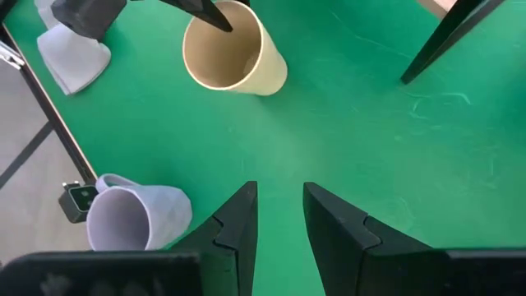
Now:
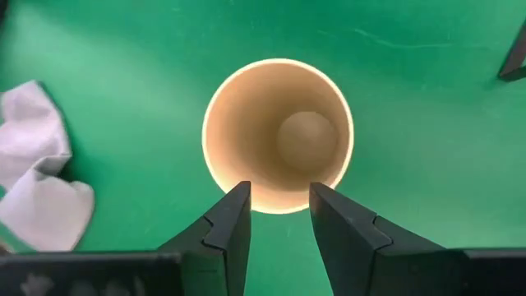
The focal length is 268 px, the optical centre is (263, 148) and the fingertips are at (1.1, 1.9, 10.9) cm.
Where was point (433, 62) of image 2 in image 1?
[370, 54]
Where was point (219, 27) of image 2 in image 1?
out of view
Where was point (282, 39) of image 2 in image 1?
out of view
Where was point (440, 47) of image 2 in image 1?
[379, 46]
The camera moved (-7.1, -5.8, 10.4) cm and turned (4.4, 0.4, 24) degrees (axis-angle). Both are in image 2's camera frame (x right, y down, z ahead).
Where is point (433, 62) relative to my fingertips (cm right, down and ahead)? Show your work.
Match in image 1: (370, 54)
Lens distortion: small
Without the rotation = (370, 54) rotated by (-4.4, -0.4, -24) degrees = (323, 43)
Parallax in x = 323 − 433 = -110 px
Pixels from centre = 323 − 263 = 60 px
Depth = (focal length × move right − pixels from centre × move ahead) ÷ parallax = (268 × (-7.1) − 60 × 10.4) ÷ (-110) = (-1902.8 − 624) ÷ (-110) = -2526.8 ÷ (-110) = 23.0 cm
Right of the camera ≈ 14.9 cm
Down from the camera ≈ -7.5 cm
From the fingertips = (right, down, depth) − fingertips = (14.9, -7.5, 23.0) − (1.1, 1.9, 10.9) = (13.8, -9.4, 12.1) cm
Between the fingers? no
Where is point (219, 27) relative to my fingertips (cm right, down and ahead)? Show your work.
Match in image 1: out of view, so can't triangulate
Estimated depth ≈ 27.9 cm
Right of the camera = (x − centre x) × depth ÷ focal length = (219 − 263) × 27.9 ÷ 268 = -4.6 cm
Down from the camera = (y − centre y) × depth ÷ focal length = (27 − 148) × 27.9 ÷ 268 = -12.6 cm
From the fingertips = (right, down, depth) − fingertips = (-4.6, -12.6, 27.9) − (1.1, 1.9, 10.9) = (-5.7, -14.5, 17.0) cm
Between the fingers? no
